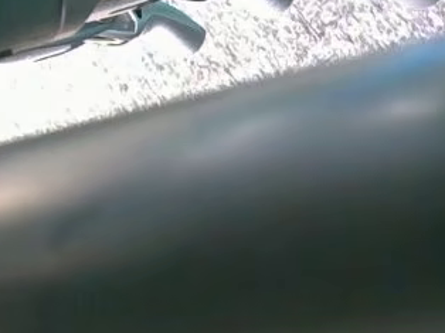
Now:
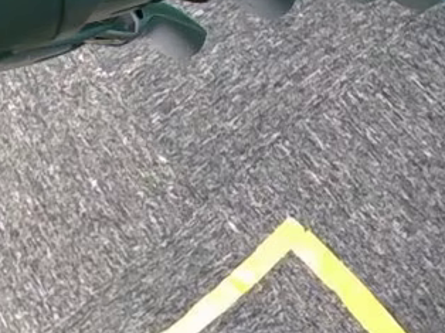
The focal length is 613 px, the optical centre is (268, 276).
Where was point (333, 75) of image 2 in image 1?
out of view
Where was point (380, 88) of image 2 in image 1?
out of view
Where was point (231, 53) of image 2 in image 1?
out of view
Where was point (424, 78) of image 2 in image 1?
out of view
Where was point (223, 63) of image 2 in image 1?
out of view
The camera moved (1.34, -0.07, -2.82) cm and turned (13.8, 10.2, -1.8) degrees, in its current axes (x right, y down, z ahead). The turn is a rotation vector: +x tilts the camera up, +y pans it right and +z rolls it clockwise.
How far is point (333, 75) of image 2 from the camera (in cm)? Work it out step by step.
Same point in image 1: out of view, so can't triangulate
Depth ≈ 54.4 cm
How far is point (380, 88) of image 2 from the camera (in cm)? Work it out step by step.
Same point in image 1: out of view, so can't triangulate
Depth ≈ 53.0 cm
